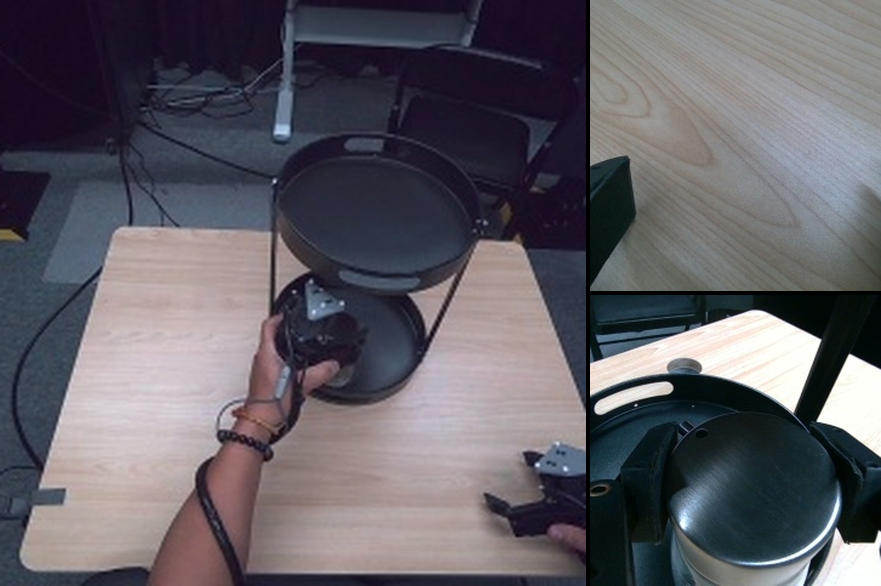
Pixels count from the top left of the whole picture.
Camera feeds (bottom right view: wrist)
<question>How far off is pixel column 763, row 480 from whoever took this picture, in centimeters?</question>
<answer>7.7 centimeters</answer>
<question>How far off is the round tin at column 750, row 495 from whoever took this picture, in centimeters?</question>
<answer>7.4 centimeters</answer>
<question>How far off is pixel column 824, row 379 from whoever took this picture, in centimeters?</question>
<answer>21.4 centimeters</answer>
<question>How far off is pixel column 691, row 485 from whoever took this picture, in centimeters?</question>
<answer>7.6 centimeters</answer>
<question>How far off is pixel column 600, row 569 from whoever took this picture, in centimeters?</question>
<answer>4.7 centimeters</answer>
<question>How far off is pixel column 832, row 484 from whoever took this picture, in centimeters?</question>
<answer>7.7 centimeters</answer>
